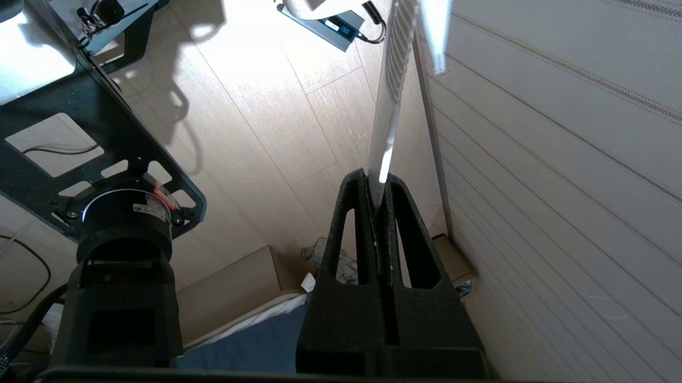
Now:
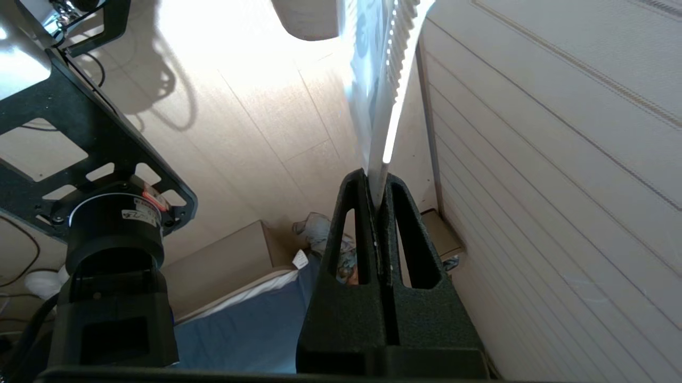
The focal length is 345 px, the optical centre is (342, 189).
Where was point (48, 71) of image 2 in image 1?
[72, 67]
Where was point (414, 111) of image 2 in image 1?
[419, 134]
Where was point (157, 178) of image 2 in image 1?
[169, 178]
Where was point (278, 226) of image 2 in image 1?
[287, 252]
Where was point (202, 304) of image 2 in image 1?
[210, 329]
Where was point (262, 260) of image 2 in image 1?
[271, 284]
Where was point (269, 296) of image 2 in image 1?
[278, 321]
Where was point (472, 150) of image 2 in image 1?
[479, 168]
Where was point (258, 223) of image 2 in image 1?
[267, 248]
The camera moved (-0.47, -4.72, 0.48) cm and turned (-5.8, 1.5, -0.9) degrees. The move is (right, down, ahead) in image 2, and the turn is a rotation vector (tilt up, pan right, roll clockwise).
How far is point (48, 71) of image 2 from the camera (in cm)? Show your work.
Match in image 1: (72, 67)
Lens distortion: small
With the camera's turn undone = (72, 67) rotated by (5.8, -1.5, 0.9) degrees = (47, 18)
Parallax in y = 18 − 71 = -53 px
Pixels from centre = 18 − 189 = -171 px
Depth = (focal length × move down − pixels from centre × move ahead) / parallax = (345 × (-4.72) − (-171) × 0.48) / (-53) = (-1628.4 − (-82.08)) / (-53) = -1546.32 / (-53) = 29.2 cm
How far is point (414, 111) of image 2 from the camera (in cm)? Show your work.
Match in image 1: (419, 134)
Lens distortion: small
With the camera's turn undone = (419, 134) rotated by (5.8, -1.5, 0.9) degrees = (412, 99)
Parallax in y = 99 − 111 = -12 px
Pixels from centre = 99 − 189 = -90 px
Depth = (focal length × move down − pixels from centre × move ahead) / parallax = (345 × (-4.72) − (-90) × 0.48) / (-12) = (-1628.4 − (-43.2)) / (-12) = -1585.2 / (-12) = 132.1 cm
